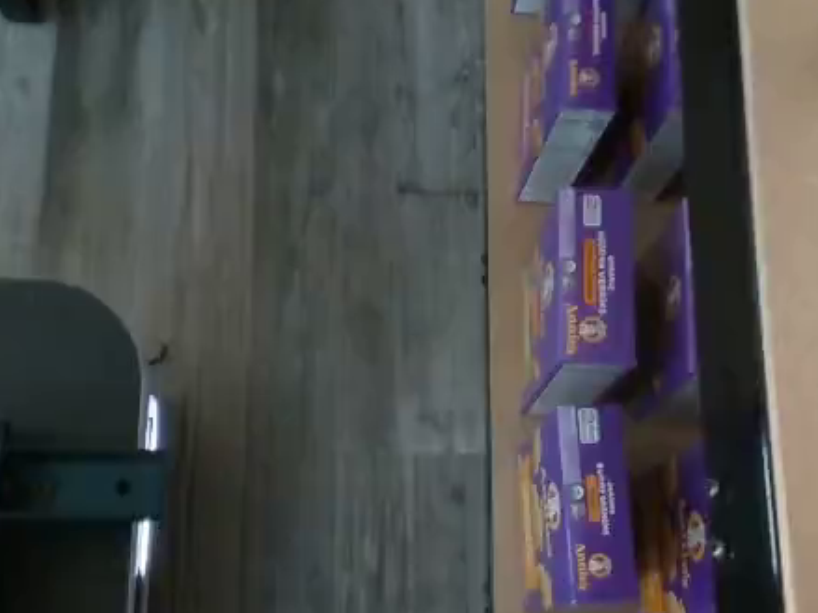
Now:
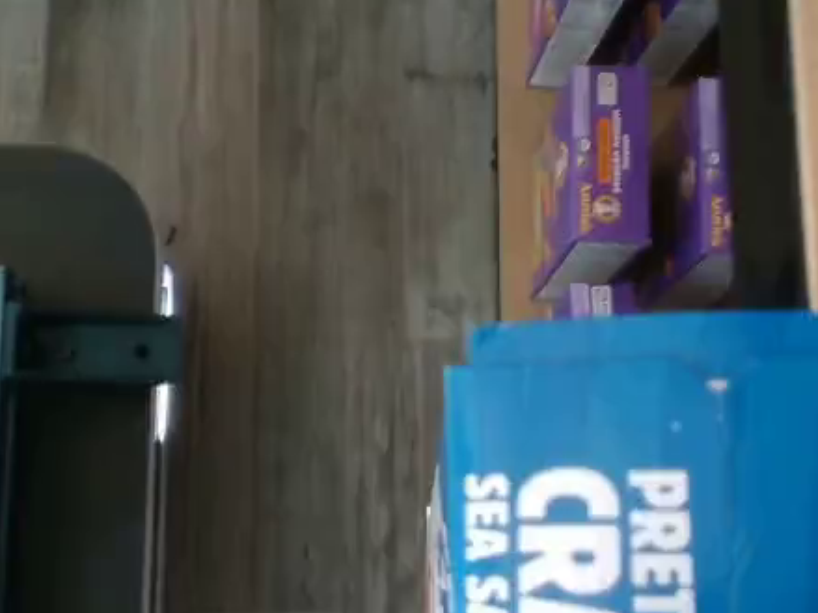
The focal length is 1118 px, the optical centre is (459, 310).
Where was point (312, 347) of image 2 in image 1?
[303, 464]
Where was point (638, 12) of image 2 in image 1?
[622, 133]
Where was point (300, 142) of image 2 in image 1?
[293, 258]
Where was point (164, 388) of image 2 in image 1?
[146, 523]
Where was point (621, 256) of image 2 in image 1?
[607, 377]
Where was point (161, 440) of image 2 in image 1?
[142, 576]
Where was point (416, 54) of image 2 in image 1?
[408, 170]
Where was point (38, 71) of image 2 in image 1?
[34, 192]
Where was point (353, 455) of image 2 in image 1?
[344, 576]
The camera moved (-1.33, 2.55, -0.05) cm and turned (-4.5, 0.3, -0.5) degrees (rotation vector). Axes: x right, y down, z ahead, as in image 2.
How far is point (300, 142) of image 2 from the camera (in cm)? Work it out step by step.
Same point in image 1: (293, 258)
Lens distortion: small
With the camera's turn undone = (293, 258) rotated by (4.5, -0.3, 0.5) degrees = (287, 168)
Parallax in y = 168 - 142 = 26 px
Pixels from centre = 168 - 310 = -142 px
Depth = (focal length * move down - pixels from centre * move ahead) / parallax = (1118 * 2.55 - (-142) * (-0.05)) / 26 = (2850.9 - 7.1) / 26 = 2843.8 / 26 = 109.4 cm
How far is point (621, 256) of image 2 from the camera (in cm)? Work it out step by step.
Same point in image 1: (607, 377)
Lens distortion: small
With the camera's turn undone = (607, 377) rotated by (4.5, -0.3, 0.5) degrees = (601, 290)
Parallax in y = 290 - 256 = 34 px
Pixels from centre = 290 - 310 = -20 px
Depth = (focal length * move down - pixels from centre * move ahead) / parallax = (1118 * 2.55 - (-20) * (-0.05)) / 34 = (2850.9 - 1) / 34 = 2849.9 / 34 = 83.8 cm
